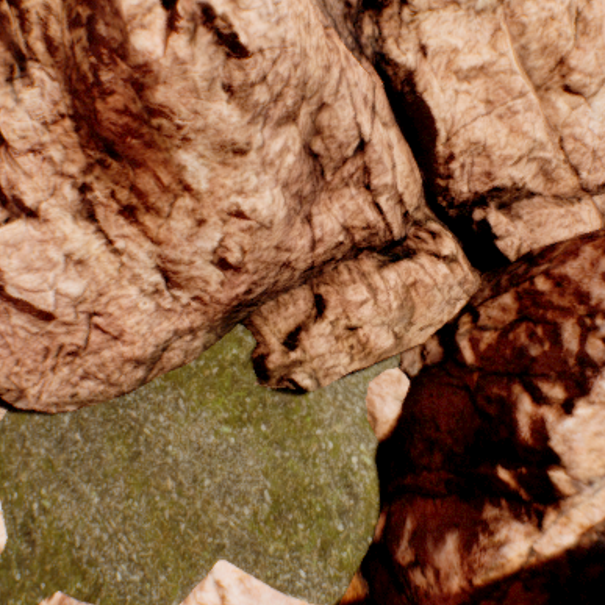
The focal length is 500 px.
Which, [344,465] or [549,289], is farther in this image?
[344,465]

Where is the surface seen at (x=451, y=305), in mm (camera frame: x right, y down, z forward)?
(2060, 43, 6649)

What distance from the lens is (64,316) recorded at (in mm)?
6298

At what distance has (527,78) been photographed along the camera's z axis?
592 centimetres

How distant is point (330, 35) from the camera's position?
508 cm

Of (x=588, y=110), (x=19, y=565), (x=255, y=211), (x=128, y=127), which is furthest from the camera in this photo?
(x=19, y=565)

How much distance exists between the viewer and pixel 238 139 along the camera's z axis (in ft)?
16.0

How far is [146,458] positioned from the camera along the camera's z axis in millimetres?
6805

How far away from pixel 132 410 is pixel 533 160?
20.4 feet

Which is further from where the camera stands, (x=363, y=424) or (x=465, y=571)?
(x=363, y=424)

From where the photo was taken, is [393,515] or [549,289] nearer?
[549,289]

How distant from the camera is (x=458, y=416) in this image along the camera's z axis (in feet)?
19.5

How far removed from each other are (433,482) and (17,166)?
5.76 metres

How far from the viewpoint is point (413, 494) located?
6.09 m

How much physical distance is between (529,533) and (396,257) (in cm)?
360

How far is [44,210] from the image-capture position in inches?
225

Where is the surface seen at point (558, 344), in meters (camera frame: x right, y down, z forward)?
(2.84, 0.47, 5.19)

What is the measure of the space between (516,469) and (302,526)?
2814 millimetres

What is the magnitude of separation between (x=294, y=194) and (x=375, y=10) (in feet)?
7.47

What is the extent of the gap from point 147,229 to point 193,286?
85 cm

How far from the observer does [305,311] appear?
6536mm

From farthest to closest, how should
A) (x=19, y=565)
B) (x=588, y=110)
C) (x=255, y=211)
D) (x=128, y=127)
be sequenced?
1. (x=19, y=565)
2. (x=588, y=110)
3. (x=255, y=211)
4. (x=128, y=127)

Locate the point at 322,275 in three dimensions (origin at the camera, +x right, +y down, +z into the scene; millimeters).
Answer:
(299, -348, 6511)
